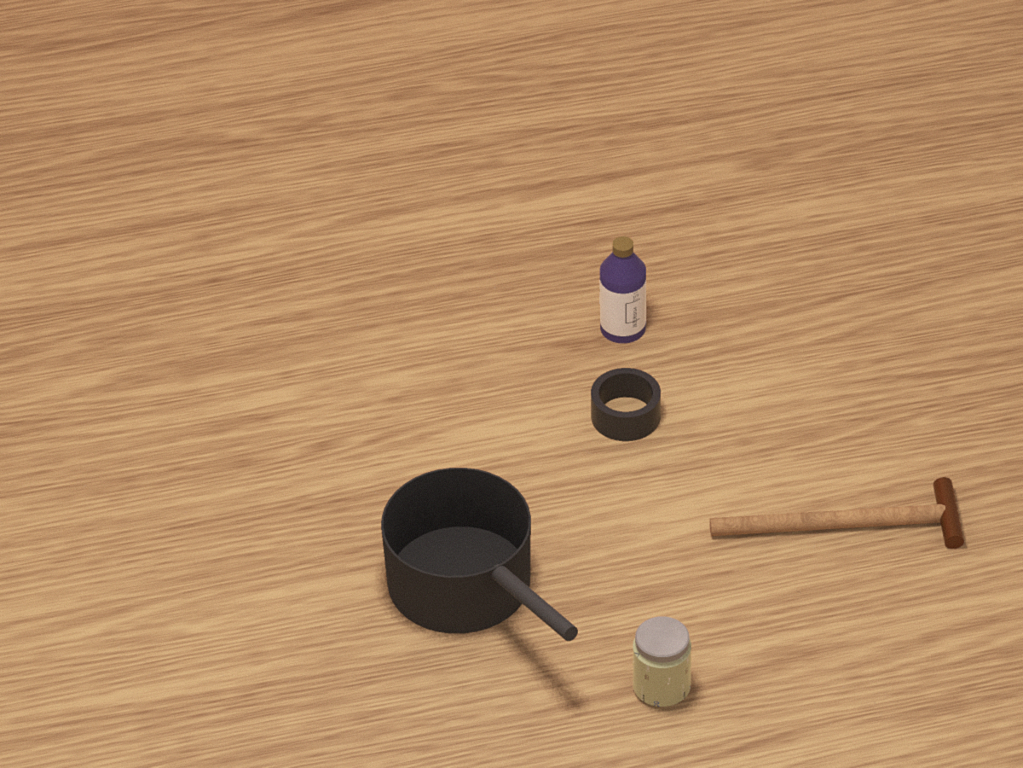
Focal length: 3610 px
Where along the depth axis is the jar at (661, 661), counting from the camera? Measure in m.
Answer: 4.64 m
distance camera the pot at (461, 553)
Measure in m.
Answer: 4.90 m
How far from the camera would you say the hammer at (855, 518) is? Measure in m.
Answer: 4.91 m
quick check: the surface at (495, 580) or the surface at (702, 165) closer to cam?
Answer: The surface at (495, 580)
